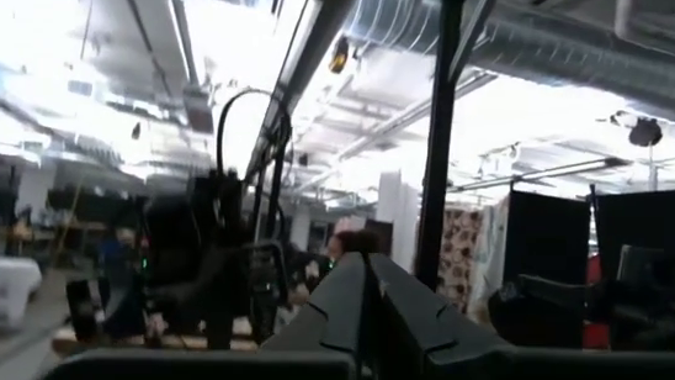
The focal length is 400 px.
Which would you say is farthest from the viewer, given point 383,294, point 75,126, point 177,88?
point 75,126

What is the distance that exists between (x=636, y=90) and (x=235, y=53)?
322.7 cm

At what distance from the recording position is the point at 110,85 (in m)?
4.61

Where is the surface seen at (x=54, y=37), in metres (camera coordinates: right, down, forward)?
(-2.717, -1.461, 3.807)

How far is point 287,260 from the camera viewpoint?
1.202ft

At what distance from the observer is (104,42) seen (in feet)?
12.66

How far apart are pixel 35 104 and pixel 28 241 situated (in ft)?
5.52

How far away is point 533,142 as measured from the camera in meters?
4.75

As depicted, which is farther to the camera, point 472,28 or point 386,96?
point 386,96

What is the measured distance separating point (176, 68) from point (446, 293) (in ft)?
11.54

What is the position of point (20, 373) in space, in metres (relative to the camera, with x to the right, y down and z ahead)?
(-2.483, 1.431, 2.999)

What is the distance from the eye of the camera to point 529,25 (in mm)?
2416

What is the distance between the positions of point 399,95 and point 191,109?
247.5 cm

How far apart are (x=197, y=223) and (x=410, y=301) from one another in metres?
0.32

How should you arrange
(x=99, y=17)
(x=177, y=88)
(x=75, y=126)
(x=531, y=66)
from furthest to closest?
1. (x=75, y=126)
2. (x=177, y=88)
3. (x=99, y=17)
4. (x=531, y=66)

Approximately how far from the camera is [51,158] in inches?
196.24

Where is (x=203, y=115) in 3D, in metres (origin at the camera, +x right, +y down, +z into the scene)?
(-1.637, -0.910, 4.890)

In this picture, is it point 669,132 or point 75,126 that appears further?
point 75,126

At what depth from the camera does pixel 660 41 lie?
7.616 ft

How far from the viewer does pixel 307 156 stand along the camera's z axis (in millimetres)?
5260

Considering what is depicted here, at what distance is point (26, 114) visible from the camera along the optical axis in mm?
4946

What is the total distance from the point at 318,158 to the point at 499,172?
2.31 metres
